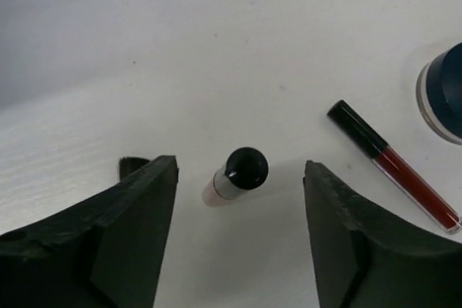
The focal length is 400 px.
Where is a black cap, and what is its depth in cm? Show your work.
Pixel: (246, 168)
Edges: (230, 155), (264, 181)
Size in the image = sqrt((264 - 230)**2 + (181 - 155)**2) = 43 px
True size ~ 1.3 cm
Distance = focal length * true size / size in the image = 400 * 1.3 / 43 = 12.1 cm
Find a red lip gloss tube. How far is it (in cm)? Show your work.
Pixel: (369, 141)
Edges: (333, 106), (458, 230)
Size in the image = sqrt((458 - 333)**2 + (230 - 106)**2) = 176 px
True size ~ 10.5 cm
Distance = focal length * true size / size in the image = 400 * 10.5 / 176 = 23.9 cm
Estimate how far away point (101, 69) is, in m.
0.223
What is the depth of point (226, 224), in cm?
21.5
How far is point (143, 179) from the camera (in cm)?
12.0
